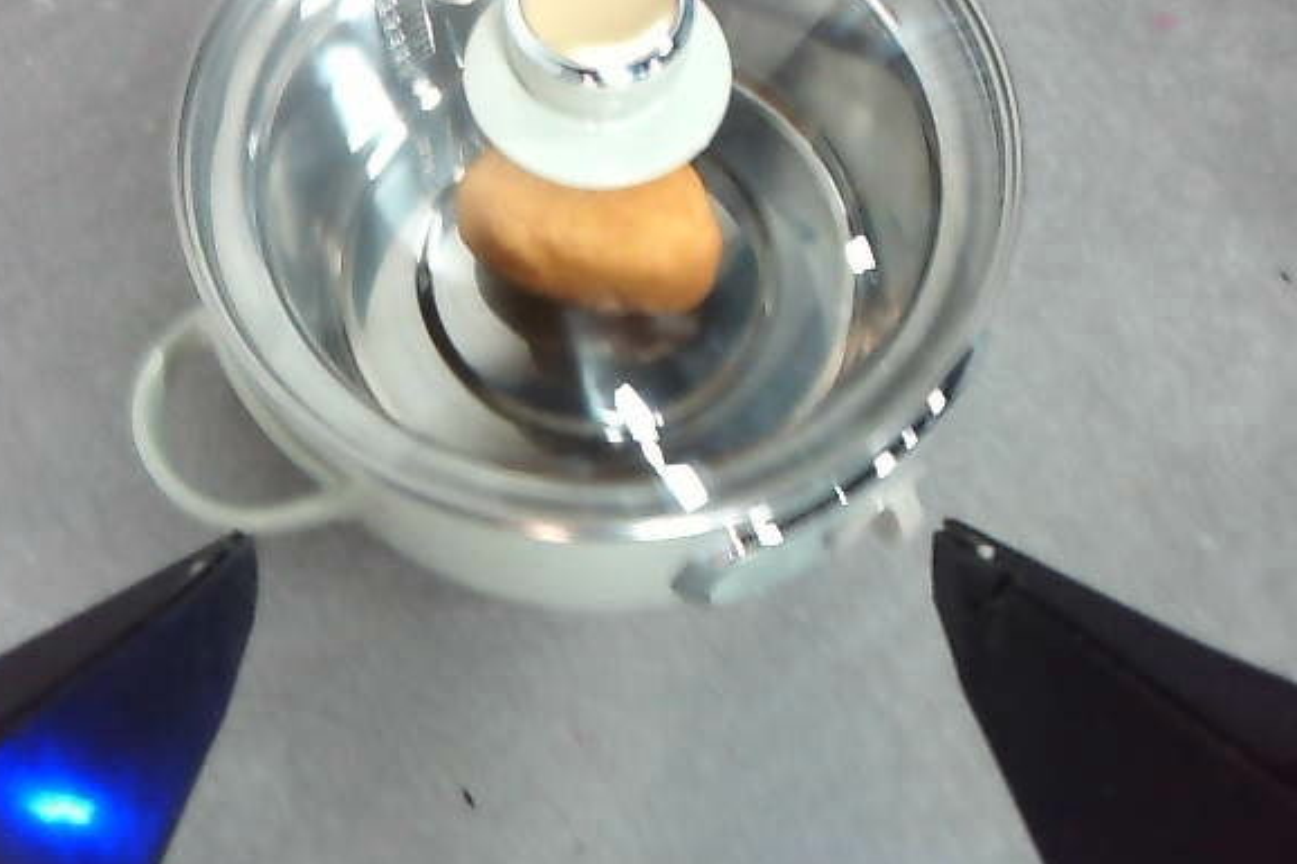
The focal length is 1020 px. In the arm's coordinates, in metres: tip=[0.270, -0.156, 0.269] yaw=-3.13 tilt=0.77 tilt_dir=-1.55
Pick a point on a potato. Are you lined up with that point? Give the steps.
Potato: at (593, 236)
Going straight down, the gripper lands at: (604, 718)
Offset right in the picture ≈ -0.002 m
Offset up in the picture ≈ 0.130 m
Picture right, in the arm's axes = (cos(yaw), sin(yaw)) = (cos(-3.13), sin(-3.13)) = (-1.000, -0.012)
Picture up, in the arm's axes = (-sin(yaw), cos(yaw)) = (0.012, -1.000)
Move = offset right × picture right + offset up × picture up = -0.002 × (-1.000, -0.012) + 0.130 × (0.012, -1.000) = (0.004, -0.130) m
New position = tip + move = (0.270, -0.156) + (0.004, -0.130) = (0.274, -0.286) m
Distance to move = √(0.004² + (-0.130)²) = 0.130 m
Lined up (within 0.02 m)? 0.130 ≥ 0.02, so no
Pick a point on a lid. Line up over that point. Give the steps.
Lid: at (602, 185)
Going straight down, the gripper lands at: (604, 718)
Offset right in the picture ≈ 0.000 m
Offset up in the picture ≈ 0.120 m
Picture right, in the arm's axes = (cos(yaw), sin(yaw)) = (cos(-3.13), sin(-3.13)) = (-1.000, -0.012)
Picture up, in the arm's axes = (-sin(yaw), cos(yaw)) = (0.012, -1.000)
Move = offset right × picture right + offset up × picture up = 0.000 × (-1.000, -0.012) + 0.120 × (0.012, -1.000) = (0.001, -0.120) m
New position = tip + move = (0.270, -0.156) + (0.001, -0.120) = (0.271, -0.276) m
Distance to move = √(0.001² + (-0.120)²) = 0.120 m
Already lined up (within 0.02 m)? 0.120 ≥ 0.02, so no
